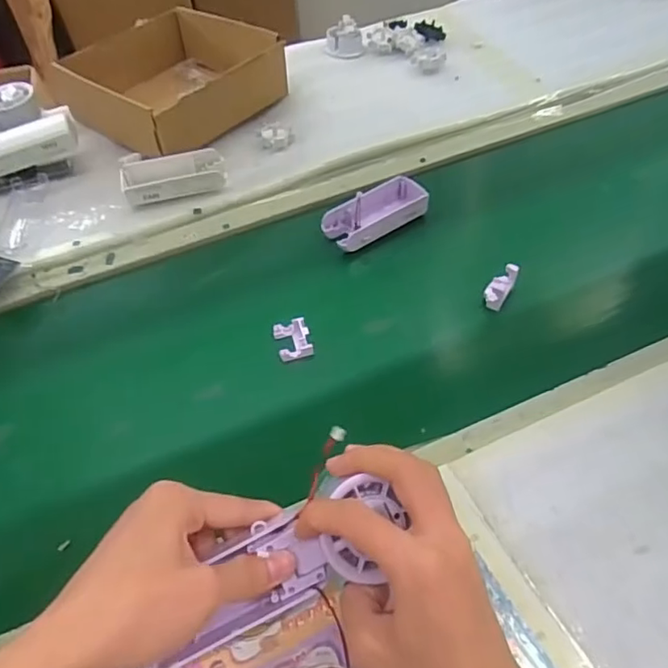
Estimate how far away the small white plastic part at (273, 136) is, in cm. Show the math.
Edge pixels: (259, 137), (292, 137)
Physical span ≈ 3.9 cm
Span in pixels = 292 - 259 = 33 px
Focal length ≈ 580 px
Depth = focal length * physical span / span in pixels = 580 * 3.9 / 33 = 68.5 cm
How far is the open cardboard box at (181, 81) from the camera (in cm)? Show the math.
Edge pixels: (81, 122), (277, 33)
Physical span ≈ 26.7 cm
Span in pixels = sqrt((277 - 81)^2 + (122 - 33)^2) = 215 px
Depth = focal length * physical span / span in pixels = 580 * 26.7 / 215 = 72.0 cm
